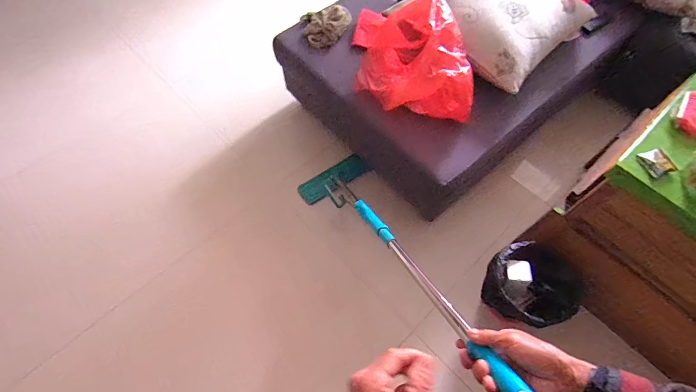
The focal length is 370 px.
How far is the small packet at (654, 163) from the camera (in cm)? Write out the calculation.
Edges: (636, 155), (677, 170)
Real span ≈ 10.6 cm
Apparent span = √((677 - 636)² + (170 - 155)²) = 44 px
Depth = focal length × real span / apparent span = 370 × 10.6 / 44 = 89.1 cm
